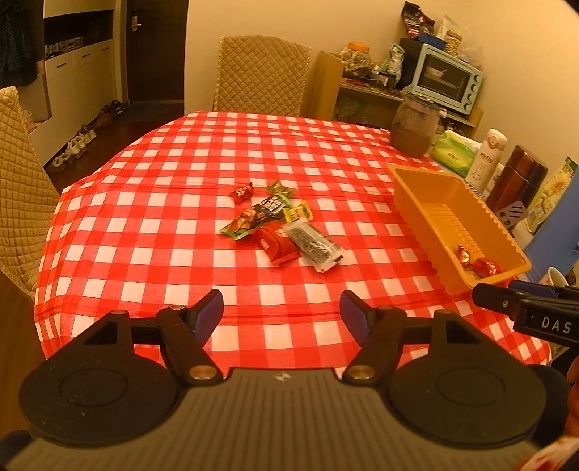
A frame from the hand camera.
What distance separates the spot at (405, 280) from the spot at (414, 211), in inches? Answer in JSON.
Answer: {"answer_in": 4.6}
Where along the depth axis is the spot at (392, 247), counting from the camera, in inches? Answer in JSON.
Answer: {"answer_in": 15.4}
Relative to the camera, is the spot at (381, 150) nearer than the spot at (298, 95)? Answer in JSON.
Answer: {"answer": true}
